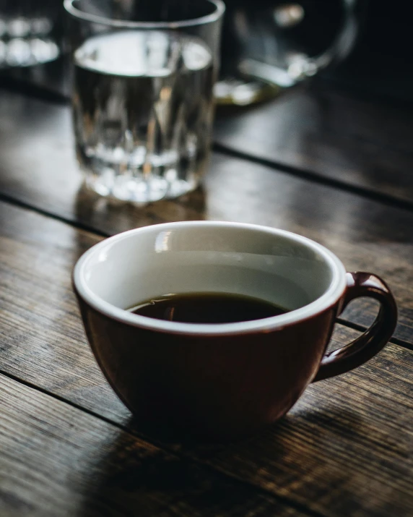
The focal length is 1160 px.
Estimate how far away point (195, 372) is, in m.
0.399
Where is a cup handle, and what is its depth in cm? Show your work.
Pixel: (370, 335)
Edges: (340, 374), (382, 280)
Apparent size = sqrt((382 - 340)^2 + (374 - 280)^2) = 103 px
Actual size ≈ 3.9 cm
Distance from the camera = focal length * actual size / apparent size = 1160 * 3.9 / 103 = 43.9 cm
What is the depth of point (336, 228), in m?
0.636
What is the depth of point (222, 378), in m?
0.401
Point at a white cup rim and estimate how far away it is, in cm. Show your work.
Pixel: (220, 327)
Edges: (75, 286), (344, 288)
Apparent size = sqrt((344 - 75)^2 + (288 - 286)^2) = 269 px
Actual size ≈ 9.3 cm
Distance from the camera = focal length * actual size / apparent size = 1160 * 9.3 / 269 = 40.1 cm
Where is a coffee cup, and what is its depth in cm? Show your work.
Pixel: (231, 351)
Edges: (84, 323), (396, 323)
Apparent size = 396 - 84 = 312 px
Actual size ≈ 11.2 cm
Distance from the camera = focal length * actual size / apparent size = 1160 * 11.2 / 312 = 41.6 cm
